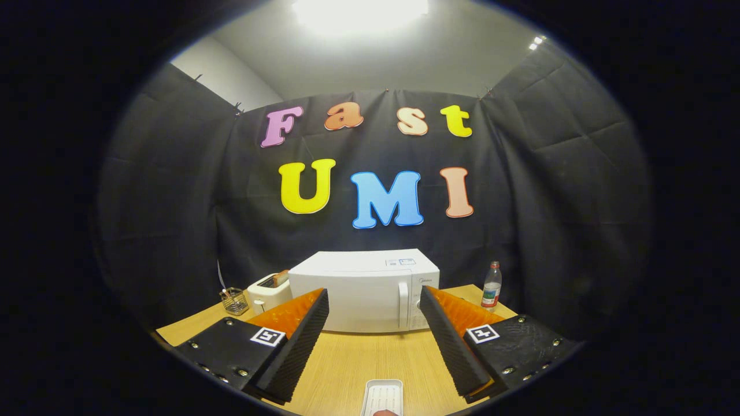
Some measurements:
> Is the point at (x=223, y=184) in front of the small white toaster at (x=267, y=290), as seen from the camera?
nope
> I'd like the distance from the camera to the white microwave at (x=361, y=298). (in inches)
Its depth is about 17.4 in.
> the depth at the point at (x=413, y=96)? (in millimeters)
About 987 mm.
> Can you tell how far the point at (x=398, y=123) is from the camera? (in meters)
Estimated at 0.955 m.
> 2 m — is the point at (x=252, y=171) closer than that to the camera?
yep
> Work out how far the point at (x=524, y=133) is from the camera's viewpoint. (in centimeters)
I'd estimate 64.1 cm.
